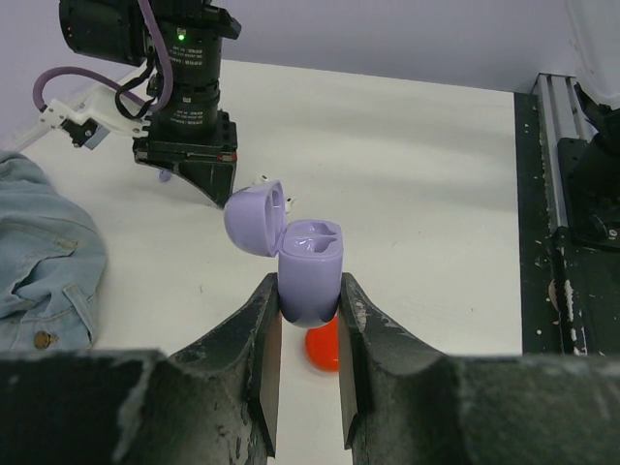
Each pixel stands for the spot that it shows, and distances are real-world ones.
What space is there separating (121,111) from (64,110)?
47mm

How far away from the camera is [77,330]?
325 millimetres

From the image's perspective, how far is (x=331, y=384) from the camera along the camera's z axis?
31.5 centimetres

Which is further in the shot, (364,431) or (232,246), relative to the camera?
(232,246)

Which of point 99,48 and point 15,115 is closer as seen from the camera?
point 99,48

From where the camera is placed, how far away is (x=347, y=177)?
1.625 ft

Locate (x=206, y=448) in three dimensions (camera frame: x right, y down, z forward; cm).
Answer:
(-1.5, 3.0, 5.2)

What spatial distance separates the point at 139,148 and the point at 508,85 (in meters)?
0.65

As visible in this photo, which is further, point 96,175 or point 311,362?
point 96,175

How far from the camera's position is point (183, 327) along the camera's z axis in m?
0.36

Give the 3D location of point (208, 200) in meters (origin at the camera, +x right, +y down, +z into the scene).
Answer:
(-0.135, -0.040, 0.475)

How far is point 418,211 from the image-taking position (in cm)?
44.9

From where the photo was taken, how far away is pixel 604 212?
418 millimetres

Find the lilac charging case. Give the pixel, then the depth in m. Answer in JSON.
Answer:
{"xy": [312, 263], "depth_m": 0.109}

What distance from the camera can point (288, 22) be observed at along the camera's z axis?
2.424 feet

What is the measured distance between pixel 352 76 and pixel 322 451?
0.61 m

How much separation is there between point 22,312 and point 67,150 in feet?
1.01

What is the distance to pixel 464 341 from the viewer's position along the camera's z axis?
33.7cm
